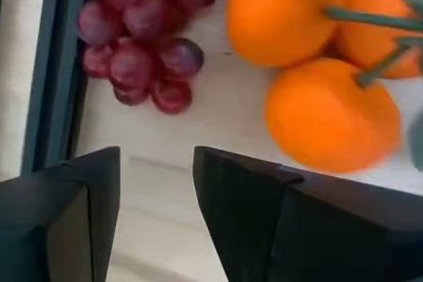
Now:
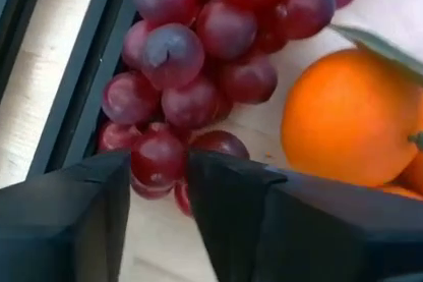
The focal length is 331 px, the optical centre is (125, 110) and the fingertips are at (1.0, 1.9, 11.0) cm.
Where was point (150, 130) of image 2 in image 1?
[120, 45]
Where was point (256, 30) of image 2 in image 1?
out of view
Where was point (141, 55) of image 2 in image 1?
out of view
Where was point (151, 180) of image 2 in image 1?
[129, 89]
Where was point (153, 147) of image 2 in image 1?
[124, 60]
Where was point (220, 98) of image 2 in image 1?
[173, 7]
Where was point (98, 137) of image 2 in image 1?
[80, 63]
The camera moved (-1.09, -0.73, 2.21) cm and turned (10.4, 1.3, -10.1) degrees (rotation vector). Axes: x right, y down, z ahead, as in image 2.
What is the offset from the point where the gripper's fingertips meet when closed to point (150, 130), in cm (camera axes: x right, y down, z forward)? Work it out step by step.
In image 1: (120, 45)
Lens distortion: small
Corrected for the turn = (120, 45) rotated by (-10.4, -1.3, 10.1) degrees = (119, 105)
Shift in x = 119 − 150 = -31 px
Pixels from centre = 119 − 125 = -6 px
Depth = (focal length × move right − pixels from centre × move ahead) / shift = (331 × (-1.09) − (-6) × 2.21) / (-31) = (-360.79 − (-13.26)) / (-31) = -347.53 / (-31) = 11.2 cm
Right of the camera = (x − centre x) × depth / focal length = (150 − 125) × 11.2 / 331 = 0.8 cm
Down from the camera = (y − centre y) × depth / focal length = (130 − 110) × 11.2 / 331 = 0.7 cm
Offset = (right, down, depth) − fingertips = (0.8, 0.7, 11.2) − (1.0, 1.9, 11.0) = (-0.2, -1.2, 0.2) cm
If I closed now, would that point be between the fingertips? maybe
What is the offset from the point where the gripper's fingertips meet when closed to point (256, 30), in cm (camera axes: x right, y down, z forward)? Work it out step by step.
In image 1: out of view, so can't triangulate
Depth by eye ≈ 9.4 cm
Right of the camera = (x − centre x) × depth / focal length = (256 − 125) × 9.4 / 331 = 3.7 cm
Down from the camera = (y − centre y) × depth / focal length = (30 − 110) × 9.4 / 331 = -2.3 cm
Offset = (right, down, depth) − fingertips = (3.7, -2.3, 9.4) − (1.0, 1.9, 11.0) = (2.7, -4.2, -1.6) cm
If I closed now, would that point be between the fingertips? no
